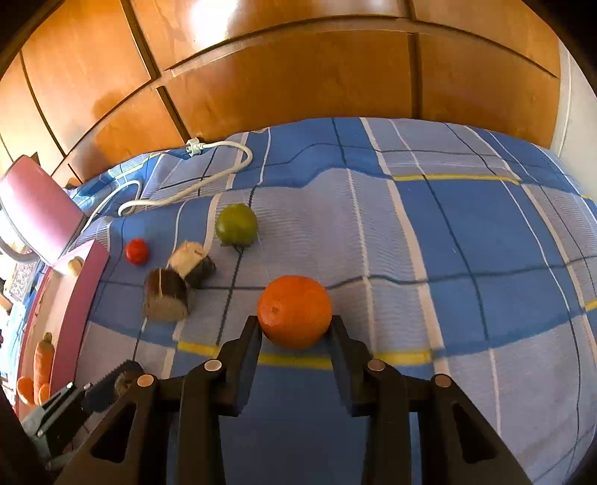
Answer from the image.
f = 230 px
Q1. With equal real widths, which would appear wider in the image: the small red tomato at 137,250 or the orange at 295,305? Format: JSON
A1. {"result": "the orange"}

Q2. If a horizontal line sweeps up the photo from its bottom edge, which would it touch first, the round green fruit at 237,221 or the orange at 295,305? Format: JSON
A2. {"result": "the orange"}

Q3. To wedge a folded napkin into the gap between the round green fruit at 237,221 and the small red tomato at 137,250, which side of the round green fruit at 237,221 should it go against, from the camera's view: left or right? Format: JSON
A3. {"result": "left"}

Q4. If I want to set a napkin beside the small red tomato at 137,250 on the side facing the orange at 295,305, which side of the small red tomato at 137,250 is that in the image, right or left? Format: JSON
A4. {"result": "right"}

